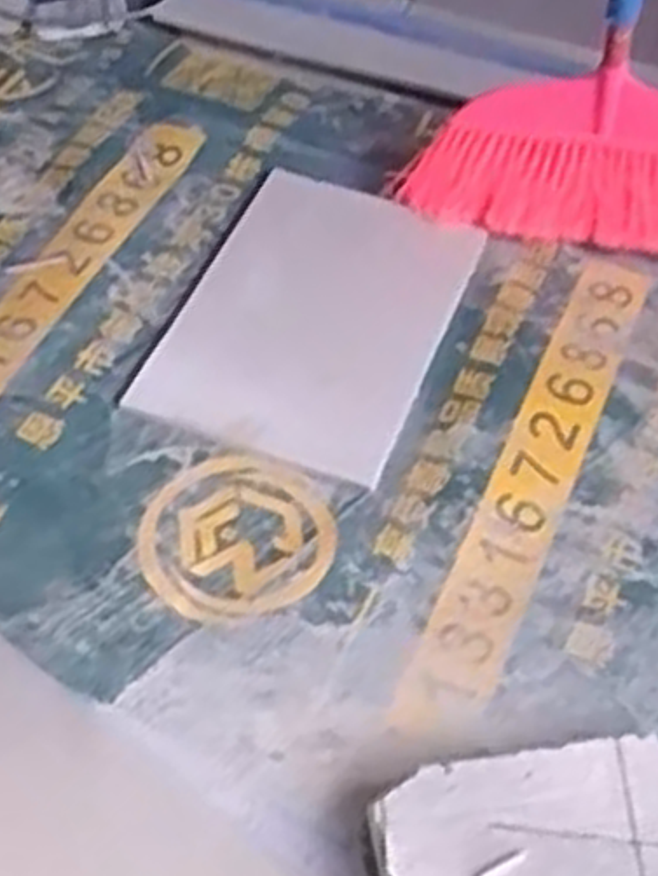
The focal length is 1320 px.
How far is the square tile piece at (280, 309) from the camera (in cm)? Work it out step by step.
Edge pixels: (359, 190), (242, 447)
True size ~ 27.1 cm
Apparent size = sqrt((359 - 242)**2 + (447 - 190)**2) = 282 px
Distance from the camera = focal length * true size / apparent size = 1320 * 27.1 / 282 = 126.9 cm
